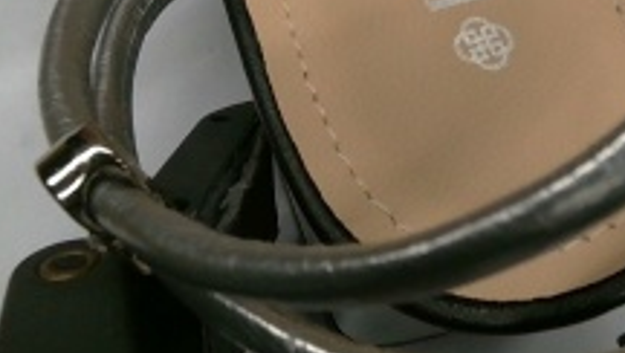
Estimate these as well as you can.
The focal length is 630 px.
Q: Is point 4,256 more than 0.29 m from where the picture was taken?
Options: Yes | No
A: No
Q: What's the spatial distance between point 4,256 and point 285,120?
Options: 0.07 m | 0.13 m | 0.04 m | 0.22 m
A: 0.07 m
Q: How far does point 539,322 lie from the point of view of this shot?
Options: 0.06 m | 0.11 m
A: 0.06 m
Q: Work out how far point 270,218 is from the camera's viewpoint.
Options: 0.43 m | 0.09 m | 0.04 m | 0.20 m
A: 0.09 m
Q: I need the actual distance from point 432,334 to point 270,218, not the on-screen one.
Options: 0.03 m | 0.02 m
A: 0.03 m
Q: Find the distance between point 151,137 and point 539,322.
Options: 0.16 m | 0.35 m | 0.08 m
A: 0.08 m
